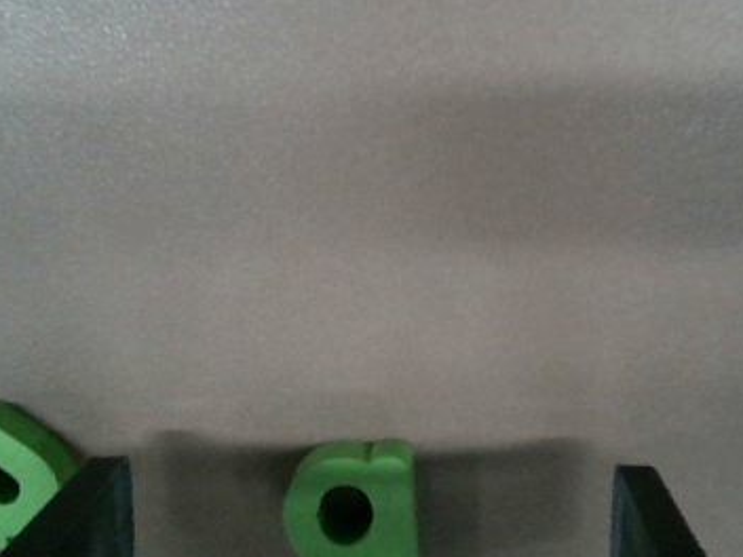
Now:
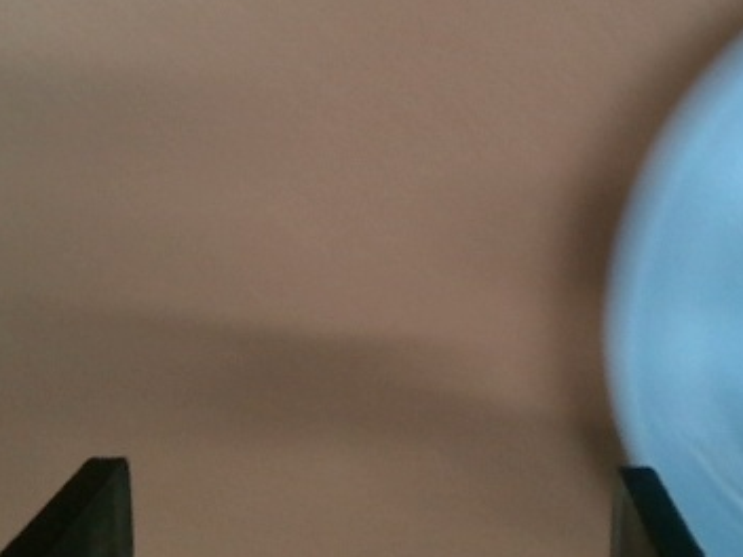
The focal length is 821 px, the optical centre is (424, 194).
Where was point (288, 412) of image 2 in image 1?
out of view
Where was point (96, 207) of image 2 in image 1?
out of view
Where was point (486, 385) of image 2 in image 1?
out of view
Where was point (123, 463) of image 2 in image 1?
on the gripper
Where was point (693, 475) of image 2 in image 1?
out of view
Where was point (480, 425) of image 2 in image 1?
out of view
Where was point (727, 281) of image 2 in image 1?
out of view
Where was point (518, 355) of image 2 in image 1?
out of view
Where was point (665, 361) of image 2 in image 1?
out of view
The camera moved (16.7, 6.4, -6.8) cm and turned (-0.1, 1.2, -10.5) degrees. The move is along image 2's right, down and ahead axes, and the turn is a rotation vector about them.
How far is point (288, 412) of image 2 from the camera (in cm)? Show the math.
Match in image 1: out of view, so can't triangulate
Depth ≈ 23.6 cm
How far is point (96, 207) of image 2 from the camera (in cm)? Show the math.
Match in image 1: out of view, so can't triangulate
Depth ≈ 22.8 cm
